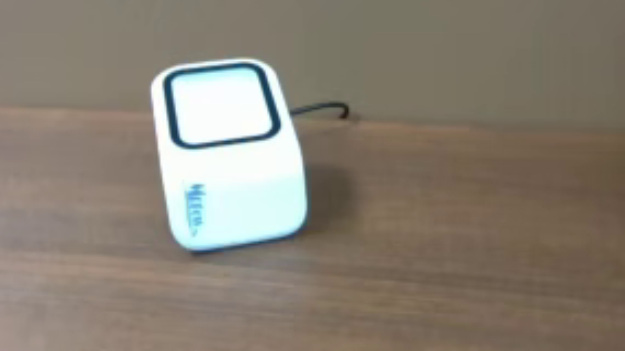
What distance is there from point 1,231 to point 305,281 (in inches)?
8.83

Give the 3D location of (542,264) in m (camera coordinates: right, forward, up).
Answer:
(0.143, 0.435, -0.055)

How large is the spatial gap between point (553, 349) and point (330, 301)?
0.126 meters

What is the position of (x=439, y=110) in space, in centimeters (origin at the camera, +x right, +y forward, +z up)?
(11.4, 62.5, 5.8)

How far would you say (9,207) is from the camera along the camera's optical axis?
21.02 inches

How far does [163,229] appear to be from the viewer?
0.497 metres

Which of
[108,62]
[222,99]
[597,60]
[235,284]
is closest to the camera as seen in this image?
[235,284]

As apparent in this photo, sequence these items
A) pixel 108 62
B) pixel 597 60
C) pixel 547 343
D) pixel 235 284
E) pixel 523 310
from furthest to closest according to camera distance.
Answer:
pixel 108 62
pixel 597 60
pixel 235 284
pixel 523 310
pixel 547 343

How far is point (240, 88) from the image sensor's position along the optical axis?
0.499 m

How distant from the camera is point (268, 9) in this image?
2.010 ft

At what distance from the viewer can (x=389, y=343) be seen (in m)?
0.382

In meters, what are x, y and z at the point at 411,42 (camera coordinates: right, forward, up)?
(0.085, 0.600, 0.113)

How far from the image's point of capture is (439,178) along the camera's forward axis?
0.536m

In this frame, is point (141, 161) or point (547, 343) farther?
point (141, 161)

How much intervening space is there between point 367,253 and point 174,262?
123 mm

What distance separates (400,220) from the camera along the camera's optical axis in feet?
1.602

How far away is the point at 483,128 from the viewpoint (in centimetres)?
61.1

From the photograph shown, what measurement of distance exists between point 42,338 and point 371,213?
8.72 inches

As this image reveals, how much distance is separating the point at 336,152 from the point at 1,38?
0.345 meters

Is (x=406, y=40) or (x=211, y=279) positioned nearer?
(x=211, y=279)

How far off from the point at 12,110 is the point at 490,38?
456 mm

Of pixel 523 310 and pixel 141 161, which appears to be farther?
pixel 141 161

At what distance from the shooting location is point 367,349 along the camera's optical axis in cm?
37.8
